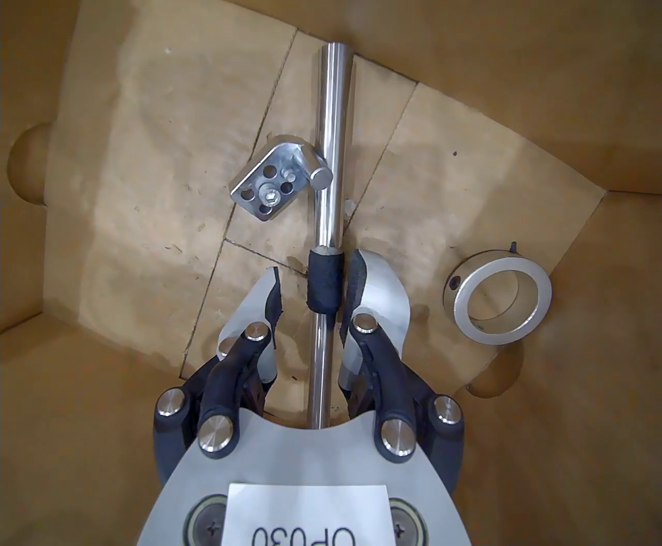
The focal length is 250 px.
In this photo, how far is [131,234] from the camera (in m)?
0.574

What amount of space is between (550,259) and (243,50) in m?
0.753

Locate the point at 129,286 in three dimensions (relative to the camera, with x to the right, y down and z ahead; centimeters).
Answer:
(-46.5, 4.8, 61.3)

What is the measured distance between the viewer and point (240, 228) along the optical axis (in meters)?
0.546

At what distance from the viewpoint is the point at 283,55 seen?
0.446 meters

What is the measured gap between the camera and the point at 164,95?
481 millimetres

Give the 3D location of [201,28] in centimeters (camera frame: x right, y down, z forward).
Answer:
(-21.6, -45.2, 44.0)

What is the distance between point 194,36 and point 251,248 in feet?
1.394

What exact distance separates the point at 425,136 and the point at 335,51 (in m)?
0.214

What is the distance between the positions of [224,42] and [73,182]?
0.461 meters

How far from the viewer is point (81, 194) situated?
0.556m

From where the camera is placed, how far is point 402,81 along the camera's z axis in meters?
0.431

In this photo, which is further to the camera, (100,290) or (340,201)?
(100,290)

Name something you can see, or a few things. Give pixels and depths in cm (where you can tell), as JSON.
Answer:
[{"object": "cardboard box", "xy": [129, 155]}, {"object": "steel rod", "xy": [331, 155], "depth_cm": 42.3}, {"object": "shaft collar", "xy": [497, 294], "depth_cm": 53.2}, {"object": "drilled mounting plate", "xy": [270, 187], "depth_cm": 43.6}]

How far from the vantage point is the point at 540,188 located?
461 mm

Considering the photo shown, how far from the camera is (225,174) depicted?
518 mm
